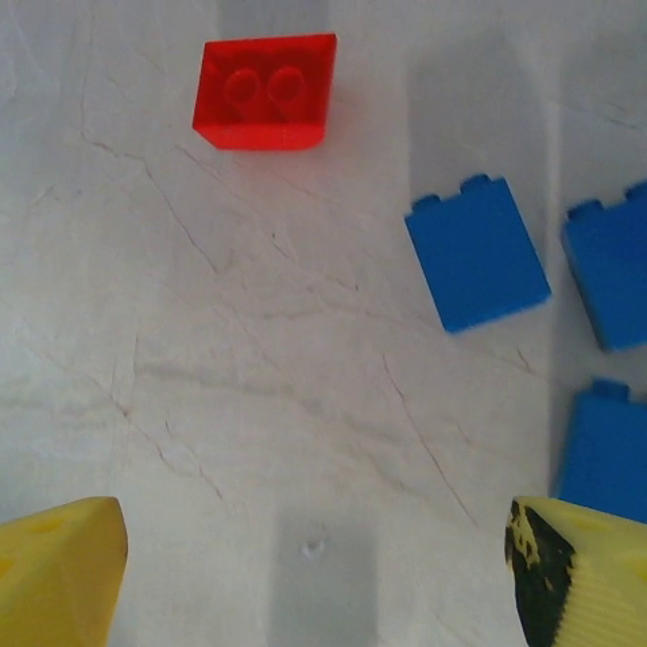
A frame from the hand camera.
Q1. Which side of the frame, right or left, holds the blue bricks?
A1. right

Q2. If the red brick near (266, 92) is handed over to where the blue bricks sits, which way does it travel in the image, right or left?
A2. right

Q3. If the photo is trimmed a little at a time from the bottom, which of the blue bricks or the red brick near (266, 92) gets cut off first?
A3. the blue bricks

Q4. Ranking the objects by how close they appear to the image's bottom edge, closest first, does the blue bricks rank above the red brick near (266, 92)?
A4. yes

